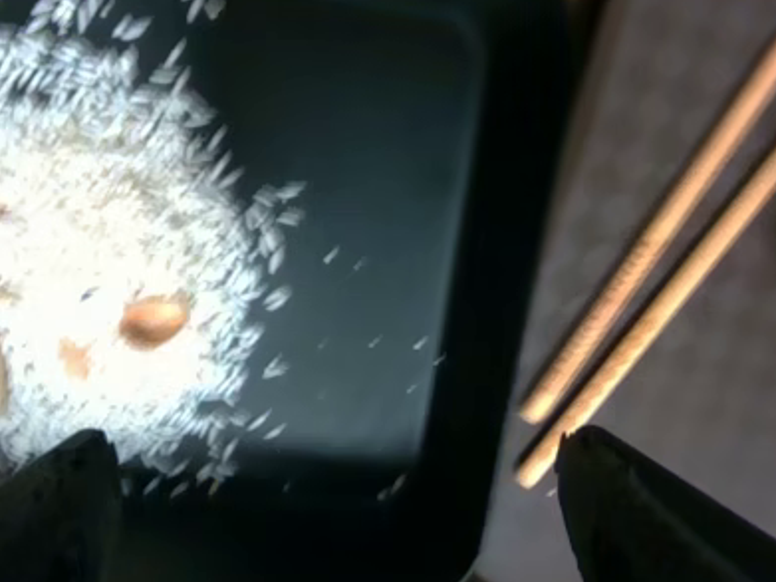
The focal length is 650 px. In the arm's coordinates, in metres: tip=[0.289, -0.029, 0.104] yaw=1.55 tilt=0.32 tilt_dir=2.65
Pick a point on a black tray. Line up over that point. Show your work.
Black tray: pixel (380, 62)
Where the gripper would land: (278, 280)
Offset right in the picture ~ 0.032 m
Offset up in the picture ~ 0.068 m
Picture right, in the arm's axes = (cos(yaw), sin(yaw)) = (cos(1.55), sin(1.55)) = (0.021, 1.000)
Picture up, in the arm's axes = (-sin(yaw), cos(yaw)) = (-1.000, 0.021)
Move = offset right * picture right + offset up * picture up = 0.032 * (0.021, 1.000) + 0.068 * (-1.000, 0.021) = (-0.067, 0.033) m
Goal = tip + move = (0.289, -0.029) + (-0.067, 0.033) = (0.222, 0.004) m
Length of the move = sqrt((-0.067)**2 + 0.033**2) = 0.075 m
Lined up before the move (within 0.02 m)? 0.075 >= 0.02, so no
